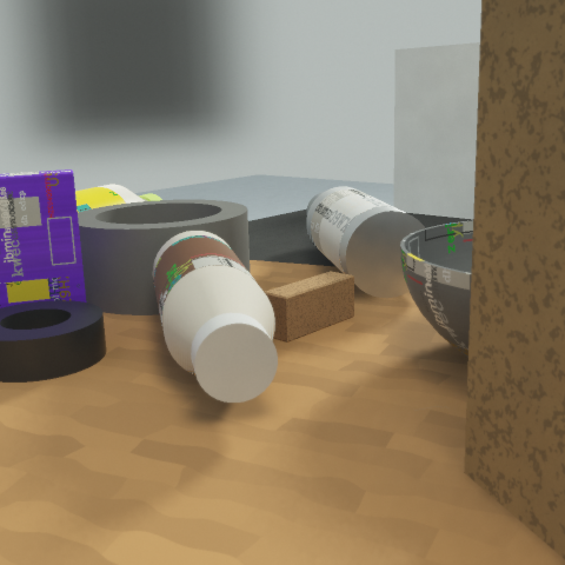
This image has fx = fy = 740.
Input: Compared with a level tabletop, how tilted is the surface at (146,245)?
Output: 90°
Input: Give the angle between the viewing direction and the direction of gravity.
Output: 75°
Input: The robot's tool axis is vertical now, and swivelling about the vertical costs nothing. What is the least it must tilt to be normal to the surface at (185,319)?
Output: 61°
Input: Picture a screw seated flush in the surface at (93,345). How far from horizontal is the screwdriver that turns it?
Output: 0°
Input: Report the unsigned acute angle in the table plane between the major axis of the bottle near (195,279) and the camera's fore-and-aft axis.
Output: 12°
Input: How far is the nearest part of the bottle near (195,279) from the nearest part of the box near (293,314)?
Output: 4mm
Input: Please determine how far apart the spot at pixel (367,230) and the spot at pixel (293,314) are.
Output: 83mm
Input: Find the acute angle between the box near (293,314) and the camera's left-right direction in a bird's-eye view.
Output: 47°
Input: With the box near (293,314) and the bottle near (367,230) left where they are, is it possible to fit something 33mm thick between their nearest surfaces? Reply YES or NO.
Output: NO
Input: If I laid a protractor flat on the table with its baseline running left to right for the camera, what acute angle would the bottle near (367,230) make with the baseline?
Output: 81°
